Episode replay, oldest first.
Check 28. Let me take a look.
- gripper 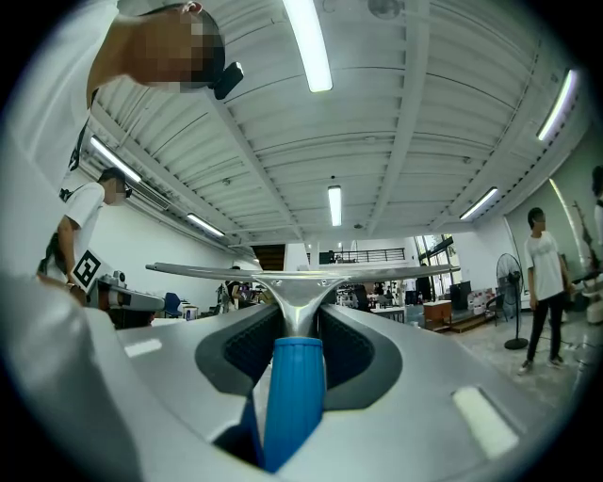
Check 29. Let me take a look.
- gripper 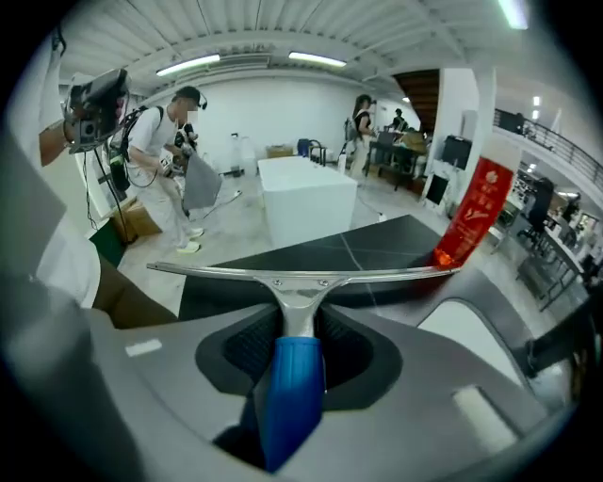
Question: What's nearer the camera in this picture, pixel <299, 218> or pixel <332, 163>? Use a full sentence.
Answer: The nearer to the camera, of pixel <299, 218> and pixel <332, 163>, is pixel <299, 218>.

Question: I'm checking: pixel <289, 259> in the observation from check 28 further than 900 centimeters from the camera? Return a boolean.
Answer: false

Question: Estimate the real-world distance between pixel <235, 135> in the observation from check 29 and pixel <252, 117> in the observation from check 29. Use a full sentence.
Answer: Pixel <252, 117> in the observation from check 29 lies at a distance from pixel <235, 135> in the observation from check 29 of about 69 centimeters.

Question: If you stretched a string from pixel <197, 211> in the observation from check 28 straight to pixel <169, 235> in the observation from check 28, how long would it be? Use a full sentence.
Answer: The real-world distance between pixel <197, 211> in the observation from check 28 and pixel <169, 235> in the observation from check 28 is approximately 130 centimeters.

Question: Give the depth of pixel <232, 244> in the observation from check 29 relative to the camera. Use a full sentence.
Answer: The depth of pixel <232, 244> in the observation from check 29 is 145 centimeters.

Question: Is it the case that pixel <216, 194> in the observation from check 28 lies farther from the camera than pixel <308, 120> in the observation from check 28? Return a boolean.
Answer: true

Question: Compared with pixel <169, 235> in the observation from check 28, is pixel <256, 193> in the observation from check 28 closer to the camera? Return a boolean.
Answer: true

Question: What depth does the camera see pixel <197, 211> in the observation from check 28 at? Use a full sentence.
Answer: From where the picture was taken, pixel <197, 211> in the observation from check 28 is about 313 centimeters away.

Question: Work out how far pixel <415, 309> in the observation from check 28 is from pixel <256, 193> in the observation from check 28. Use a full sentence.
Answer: The segment joining pixel <415, 309> in the observation from check 28 and pixel <256, 193> in the observation from check 28 has a length of 519 centimeters.

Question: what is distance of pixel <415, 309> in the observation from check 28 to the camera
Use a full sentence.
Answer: The distance between the lens and pixel <415, 309> in the observation from check 28 is 333 centimeters.

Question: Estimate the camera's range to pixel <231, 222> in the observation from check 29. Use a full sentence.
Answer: The z-distance from the camera to pixel <231, 222> in the observation from check 29 is 178 centimeters.

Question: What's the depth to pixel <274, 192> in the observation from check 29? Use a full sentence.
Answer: Seen from the camera, pixel <274, 192> in the observation from check 29 lies at a depth of 95 centimeters.

